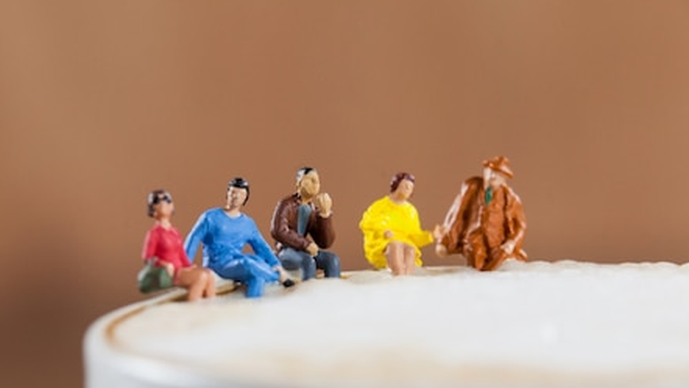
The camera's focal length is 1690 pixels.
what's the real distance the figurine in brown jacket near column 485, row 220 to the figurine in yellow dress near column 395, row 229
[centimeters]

1

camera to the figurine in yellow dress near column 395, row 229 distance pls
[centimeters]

22

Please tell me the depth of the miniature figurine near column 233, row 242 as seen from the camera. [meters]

0.20

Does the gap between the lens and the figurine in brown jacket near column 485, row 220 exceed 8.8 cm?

yes

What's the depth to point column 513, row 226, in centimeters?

21

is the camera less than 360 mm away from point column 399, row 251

yes

